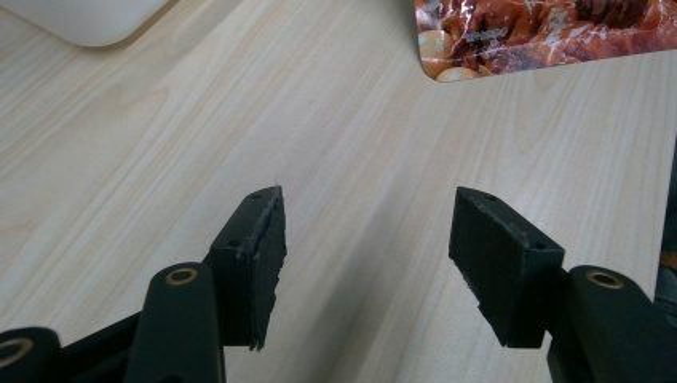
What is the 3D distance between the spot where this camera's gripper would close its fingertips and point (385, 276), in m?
0.039

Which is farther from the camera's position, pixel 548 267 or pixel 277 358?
pixel 277 358

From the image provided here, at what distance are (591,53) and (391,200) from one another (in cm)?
14.4

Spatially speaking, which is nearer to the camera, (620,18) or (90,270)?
(90,270)

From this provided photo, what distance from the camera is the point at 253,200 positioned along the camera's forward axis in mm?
92

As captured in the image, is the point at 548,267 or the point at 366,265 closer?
the point at 548,267

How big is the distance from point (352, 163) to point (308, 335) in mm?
75

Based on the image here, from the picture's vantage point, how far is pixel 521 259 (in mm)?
71

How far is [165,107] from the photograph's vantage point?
167mm

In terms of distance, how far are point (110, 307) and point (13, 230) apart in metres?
0.055

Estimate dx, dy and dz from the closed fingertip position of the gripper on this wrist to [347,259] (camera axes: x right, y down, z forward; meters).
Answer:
(-0.006, 0.020, 0.029)

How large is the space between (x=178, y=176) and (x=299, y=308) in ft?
0.259

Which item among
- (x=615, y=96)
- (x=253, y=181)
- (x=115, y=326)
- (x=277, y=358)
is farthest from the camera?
(x=615, y=96)

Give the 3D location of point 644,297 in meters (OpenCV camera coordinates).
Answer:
(0.055, 0.019, 0.062)

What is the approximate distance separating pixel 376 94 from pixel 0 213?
0.565ft

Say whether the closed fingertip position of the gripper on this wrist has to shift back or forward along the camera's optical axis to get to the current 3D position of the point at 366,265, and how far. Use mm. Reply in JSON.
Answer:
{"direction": "forward", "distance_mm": 28}

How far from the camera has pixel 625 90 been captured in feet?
0.601

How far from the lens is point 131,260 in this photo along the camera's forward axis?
138mm

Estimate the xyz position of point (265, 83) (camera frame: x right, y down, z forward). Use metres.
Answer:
(-0.037, -0.055, 0.175)

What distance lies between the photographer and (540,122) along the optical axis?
17.3 cm

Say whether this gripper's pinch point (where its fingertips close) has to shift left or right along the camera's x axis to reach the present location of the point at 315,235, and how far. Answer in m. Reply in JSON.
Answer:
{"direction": "left", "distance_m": 0.019}

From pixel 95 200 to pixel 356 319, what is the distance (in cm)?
12.1

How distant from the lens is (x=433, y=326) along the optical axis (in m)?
0.133

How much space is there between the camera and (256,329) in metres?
0.074

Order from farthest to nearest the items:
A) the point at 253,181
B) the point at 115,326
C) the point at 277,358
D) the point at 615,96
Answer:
the point at 615,96, the point at 253,181, the point at 277,358, the point at 115,326

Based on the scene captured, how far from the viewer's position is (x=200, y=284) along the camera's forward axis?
0.215ft

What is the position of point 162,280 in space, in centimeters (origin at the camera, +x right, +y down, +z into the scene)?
(-3.4, 1.7, 6.6)
